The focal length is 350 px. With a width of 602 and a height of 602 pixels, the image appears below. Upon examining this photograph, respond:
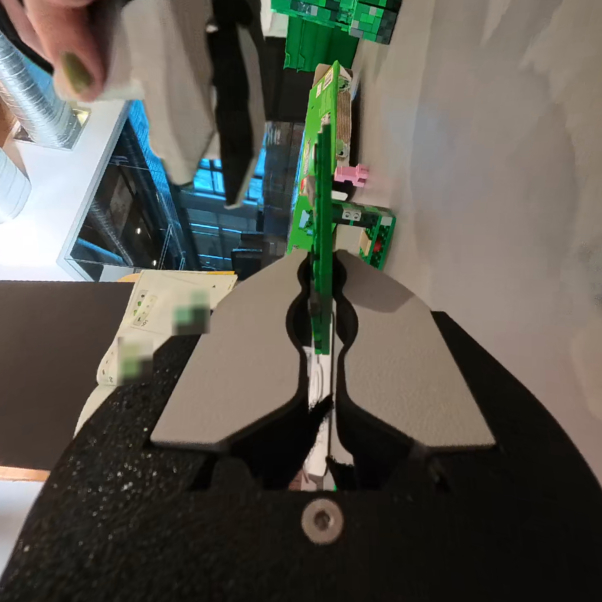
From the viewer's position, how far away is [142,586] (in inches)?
1.85

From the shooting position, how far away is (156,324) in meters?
0.558

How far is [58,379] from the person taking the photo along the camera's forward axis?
1.860 feet

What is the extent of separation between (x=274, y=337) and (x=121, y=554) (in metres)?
0.049

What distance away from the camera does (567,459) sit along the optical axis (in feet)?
0.200

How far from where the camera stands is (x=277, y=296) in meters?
0.101

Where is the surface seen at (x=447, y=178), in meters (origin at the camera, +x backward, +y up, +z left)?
(-0.217, 0.081, -0.096)

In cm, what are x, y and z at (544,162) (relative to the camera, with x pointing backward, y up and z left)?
(-13.5, 5.8, -10.1)

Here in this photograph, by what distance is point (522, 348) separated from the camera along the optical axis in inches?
5.49

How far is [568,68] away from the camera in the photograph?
12.6cm

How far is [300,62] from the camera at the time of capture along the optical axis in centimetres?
62.9

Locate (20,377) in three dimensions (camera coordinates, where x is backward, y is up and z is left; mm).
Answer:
(-578, -112, 433)

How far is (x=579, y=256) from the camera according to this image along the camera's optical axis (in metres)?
0.116
